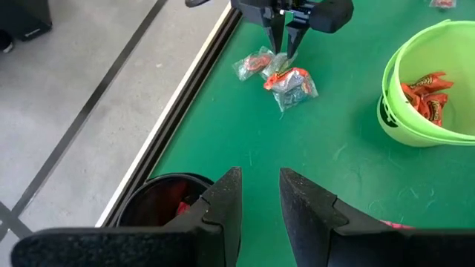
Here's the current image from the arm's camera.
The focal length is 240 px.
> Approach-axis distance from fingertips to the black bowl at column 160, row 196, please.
Around 19.8 cm forward.
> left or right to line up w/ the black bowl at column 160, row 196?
Confirmed: left.
